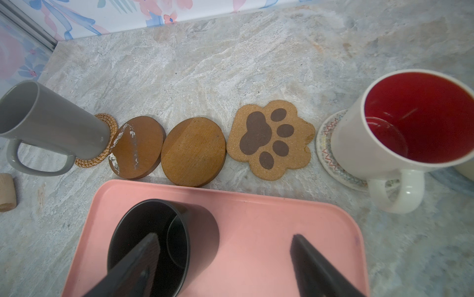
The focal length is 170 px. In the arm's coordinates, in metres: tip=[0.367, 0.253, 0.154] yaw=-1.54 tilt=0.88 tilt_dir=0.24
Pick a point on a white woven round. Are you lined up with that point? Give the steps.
White woven round: at (326, 151)
Going straight down, the gripper lands at: (247, 231)
Offset right in the picture: about 0.110 m
Offset up in the picture: about 0.091 m
Picture right, in the arm's axes = (cos(yaw), sin(yaw)) = (cos(-1.54), sin(-1.54)) = (0.031, -1.000)
Picture up, in the arm's axes = (-sin(yaw), cos(yaw)) = (1.000, 0.031)
Move = offset right * picture right + offset up * picture up = 0.110 * (0.031, -1.000) + 0.091 * (1.000, 0.031) = (0.094, -0.107) m
Goal = tip + move = (0.367, 0.253) + (0.094, -0.107) = (0.461, 0.146) m
Length of the move = sqrt(0.094^2 + (-0.107)^2) = 0.142 m
Lined up (within 0.02 m)? 0.142 >= 0.02, so no
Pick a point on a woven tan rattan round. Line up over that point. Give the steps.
Woven tan rattan round: at (110, 124)
Going straight down, the gripper lands at: (247, 231)
Offset right in the picture: about -0.260 m
Offset up in the picture: about 0.179 m
Picture right, in the arm's axes = (cos(yaw), sin(yaw)) = (cos(-1.54), sin(-1.54)) = (0.031, -1.000)
Picture up, in the arm's axes = (-sin(yaw), cos(yaw)) = (1.000, 0.031)
Move = offset right * picture right + offset up * picture up = -0.260 * (0.031, -1.000) + 0.179 * (1.000, 0.031) = (0.171, 0.266) m
Goal = tip + move = (0.367, 0.253) + (0.171, 0.266) = (0.538, 0.519) m
Length of the move = sqrt(0.171^2 + 0.266^2) = 0.316 m
Lined up before the move (within 0.02 m)? 0.316 >= 0.02, so no
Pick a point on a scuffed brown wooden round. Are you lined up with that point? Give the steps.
Scuffed brown wooden round: at (137, 147)
Going straight down, the gripper lands at: (247, 231)
Offset right in the picture: about -0.181 m
Offset up in the picture: about 0.122 m
Picture right, in the arm's axes = (cos(yaw), sin(yaw)) = (cos(-1.54), sin(-1.54)) = (0.031, -1.000)
Picture up, in the arm's axes = (-sin(yaw), cos(yaw)) = (1.000, 0.031)
Move = offset right * picture right + offset up * picture up = -0.181 * (0.031, -1.000) + 0.122 * (1.000, 0.031) = (0.116, 0.185) m
Goal = tip + move = (0.367, 0.253) + (0.116, 0.185) = (0.483, 0.438) m
Length of the move = sqrt(0.116^2 + 0.185^2) = 0.218 m
Lined up (within 0.02 m)? 0.218 >= 0.02, so no
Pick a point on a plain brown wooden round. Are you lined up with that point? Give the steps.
Plain brown wooden round: at (193, 151)
Going straight down, the gripper lands at: (247, 231)
Offset right in the picture: about -0.078 m
Offset up in the picture: about 0.106 m
Picture right, in the arm's axes = (cos(yaw), sin(yaw)) = (cos(-1.54), sin(-1.54)) = (0.031, -1.000)
Picture up, in the arm's axes = (-sin(yaw), cos(yaw)) = (1.000, 0.031)
Move = offset right * picture right + offset up * picture up = -0.078 * (0.031, -1.000) + 0.106 * (1.000, 0.031) = (0.104, 0.081) m
Goal = tip + move = (0.367, 0.253) + (0.104, 0.081) = (0.471, 0.334) m
Length of the move = sqrt(0.104^2 + 0.081^2) = 0.132 m
Lined up (within 0.02 m)? 0.132 >= 0.02, so no
